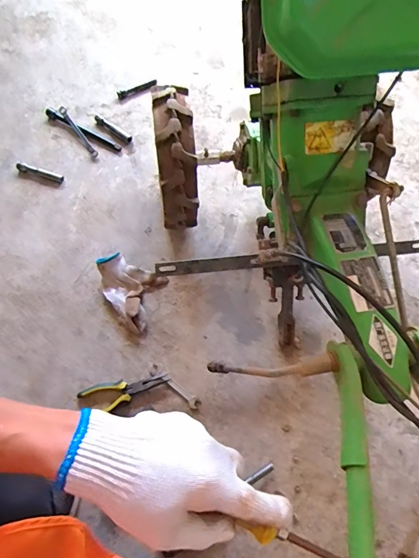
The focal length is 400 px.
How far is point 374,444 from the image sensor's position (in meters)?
0.811

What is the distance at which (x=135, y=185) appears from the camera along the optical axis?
1.099m

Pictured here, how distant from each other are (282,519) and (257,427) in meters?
0.524

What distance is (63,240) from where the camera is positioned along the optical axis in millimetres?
1017

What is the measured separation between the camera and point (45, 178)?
106.6cm

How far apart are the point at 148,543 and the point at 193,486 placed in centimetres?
5.5

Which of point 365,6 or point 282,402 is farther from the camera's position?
point 282,402

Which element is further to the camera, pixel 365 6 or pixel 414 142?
pixel 414 142

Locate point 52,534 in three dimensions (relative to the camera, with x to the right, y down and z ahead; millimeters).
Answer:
(-150, 244, 377)

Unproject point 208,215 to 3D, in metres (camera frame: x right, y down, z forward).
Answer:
(-0.001, -0.166, 1.046)

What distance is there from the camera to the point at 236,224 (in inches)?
41.29

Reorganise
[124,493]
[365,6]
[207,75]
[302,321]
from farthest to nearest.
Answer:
[207,75] > [302,321] > [365,6] > [124,493]

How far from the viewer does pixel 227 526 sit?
0.318m

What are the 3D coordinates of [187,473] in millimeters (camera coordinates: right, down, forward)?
(-16, 145, 294)

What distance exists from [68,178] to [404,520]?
1.108m

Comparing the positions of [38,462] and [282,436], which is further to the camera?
[282,436]

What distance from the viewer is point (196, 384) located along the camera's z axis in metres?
0.848

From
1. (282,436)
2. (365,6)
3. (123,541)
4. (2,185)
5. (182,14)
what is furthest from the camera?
(182,14)

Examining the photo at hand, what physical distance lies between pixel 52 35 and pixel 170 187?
89.6 cm

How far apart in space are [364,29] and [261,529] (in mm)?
458

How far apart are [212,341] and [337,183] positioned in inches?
17.76

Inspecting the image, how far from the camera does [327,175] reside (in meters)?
0.594

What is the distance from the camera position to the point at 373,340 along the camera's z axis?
49.6 centimetres
